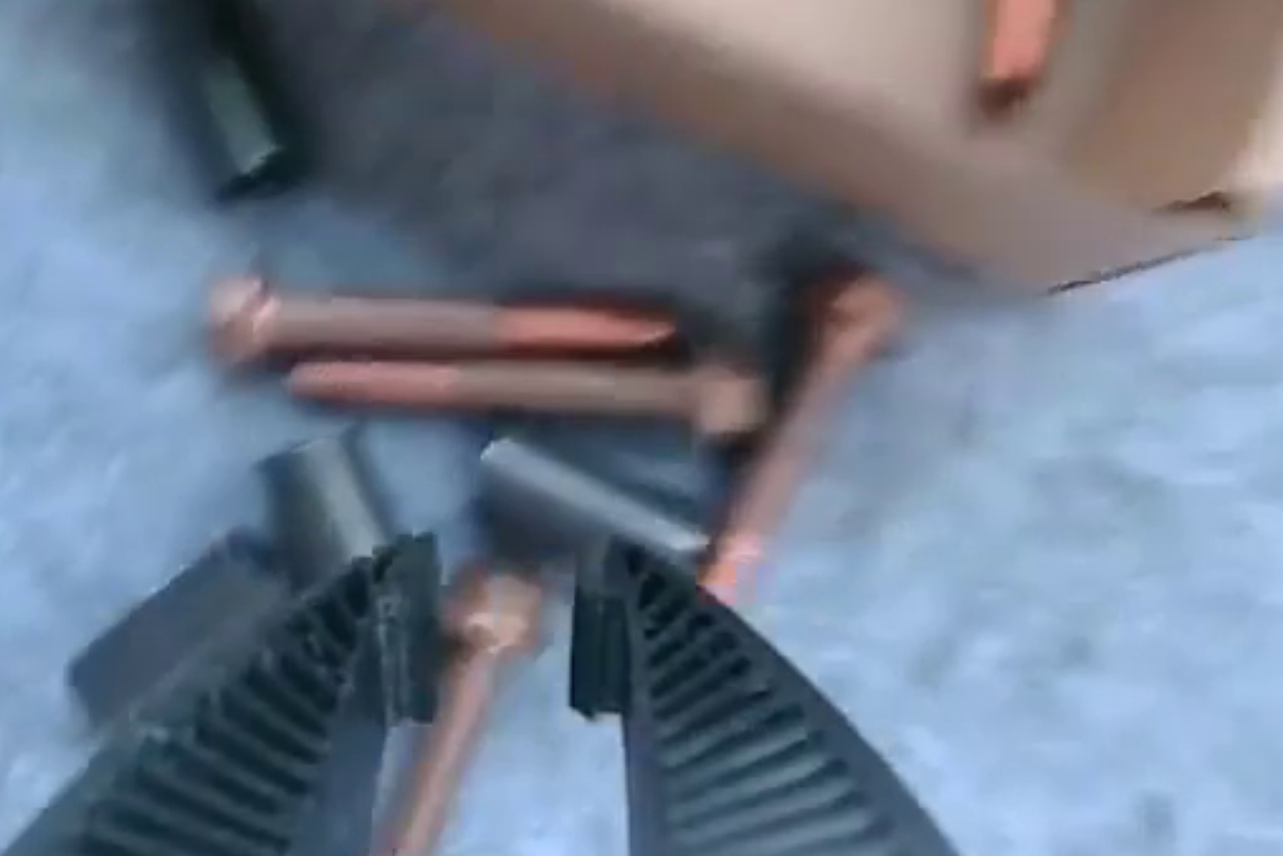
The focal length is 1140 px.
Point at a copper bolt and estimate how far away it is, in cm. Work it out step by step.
Position in the image: (859, 312)
Edge pixels: (704, 564), (875, 280)
Size in pixels = sqrt((875 - 704)^2 + (564 - 280)^2) = 332 px
Actual size ≈ 5.3 cm
Depth = focal length * actual size / size in pixels = 1140 * 5.3 / 332 = 18.2 cm
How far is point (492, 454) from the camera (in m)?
0.179
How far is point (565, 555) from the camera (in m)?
0.183
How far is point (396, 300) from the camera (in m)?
0.194
